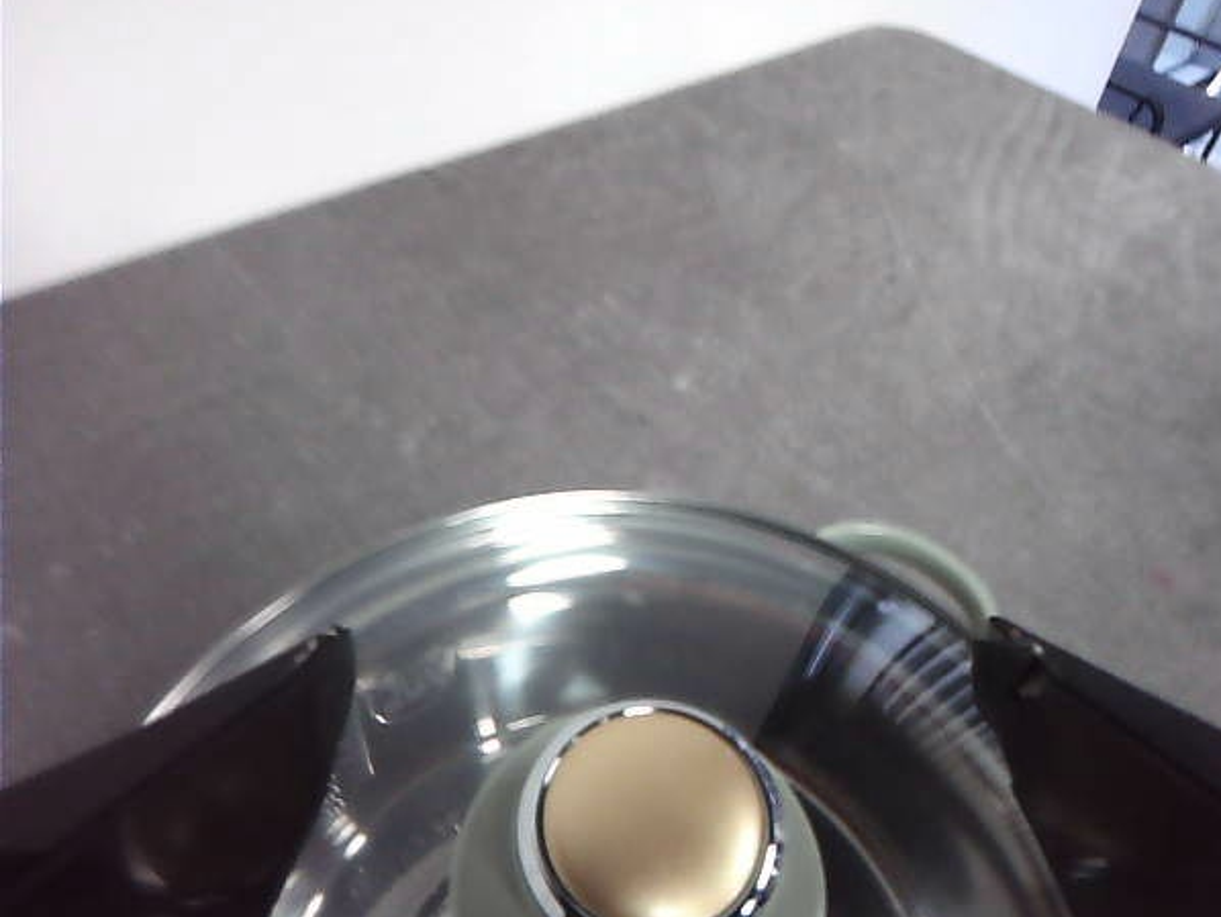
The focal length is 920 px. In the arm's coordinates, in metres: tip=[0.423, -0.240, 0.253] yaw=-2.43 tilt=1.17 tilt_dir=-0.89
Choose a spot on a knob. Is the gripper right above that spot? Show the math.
Knob: at (658, 828)
Going straight down, the gripper lands at: (650, 803)
Gap right in the picture ≈ 0.001 m
Gap up in the picture ≈ -0.005 m
Picture right, in the arm's axes = (cos(yaw), sin(yaw)) = (cos(-2.43), sin(-2.43)) = (-0.757, -0.653)
Picture up, in the arm's axes = (-sin(yaw), cos(yaw)) = (0.653, -0.757)
Move = gap right × picture right + gap up × picture up = 0.001 × (-0.757, -0.653) + (-0.005) × (0.653, -0.757) = (-0.004, 0.003) m
Goal = tip + move = (0.423, -0.240) + (-0.004, 0.003) = (0.419, -0.237) m
Length of the move = √((-0.004)² + 0.003²) = 0.005 m
Lined up (within 0.02 m)? 0.005 < 0.02, so yes
